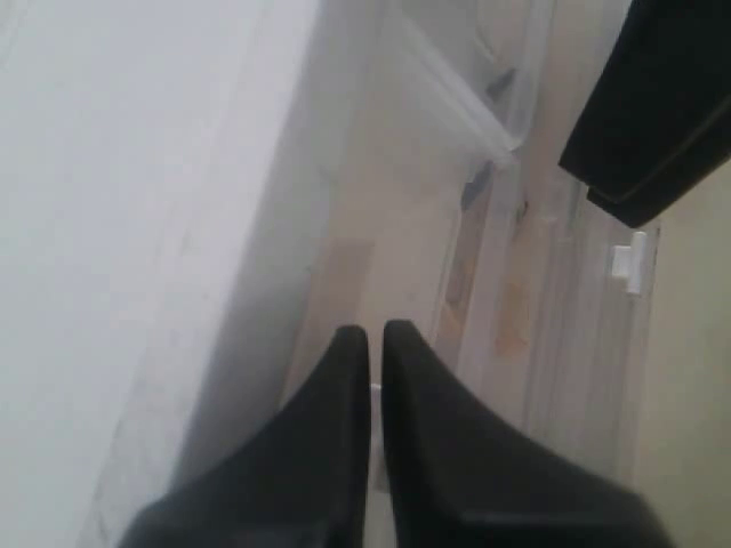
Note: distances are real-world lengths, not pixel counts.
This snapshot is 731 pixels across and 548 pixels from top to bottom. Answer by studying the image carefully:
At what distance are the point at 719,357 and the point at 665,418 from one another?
0.04m

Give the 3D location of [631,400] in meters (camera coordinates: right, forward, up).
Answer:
(0.128, 0.271, -0.072)

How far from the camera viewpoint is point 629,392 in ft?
0.90

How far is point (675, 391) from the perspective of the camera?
261 mm

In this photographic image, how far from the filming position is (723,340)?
25.6cm

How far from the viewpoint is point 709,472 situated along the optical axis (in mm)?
241

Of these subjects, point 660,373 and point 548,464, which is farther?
point 660,373

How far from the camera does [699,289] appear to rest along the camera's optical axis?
0.27 metres

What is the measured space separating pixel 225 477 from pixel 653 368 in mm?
259

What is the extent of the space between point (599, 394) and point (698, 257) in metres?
0.08

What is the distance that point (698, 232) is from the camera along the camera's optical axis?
0.28 meters

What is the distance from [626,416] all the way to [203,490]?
25.8 cm

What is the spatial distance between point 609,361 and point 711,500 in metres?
0.07

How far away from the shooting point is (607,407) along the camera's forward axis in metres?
0.27

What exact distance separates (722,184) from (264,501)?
0.30 m

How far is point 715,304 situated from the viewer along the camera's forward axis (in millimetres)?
263

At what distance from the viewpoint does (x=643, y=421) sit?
0.868 feet

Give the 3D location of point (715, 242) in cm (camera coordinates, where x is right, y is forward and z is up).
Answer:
(16.9, 27.2, 0.3)

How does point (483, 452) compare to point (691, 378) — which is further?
point (691, 378)

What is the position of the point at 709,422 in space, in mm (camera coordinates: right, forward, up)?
(151, 248, -76)

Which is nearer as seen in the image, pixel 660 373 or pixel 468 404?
pixel 468 404
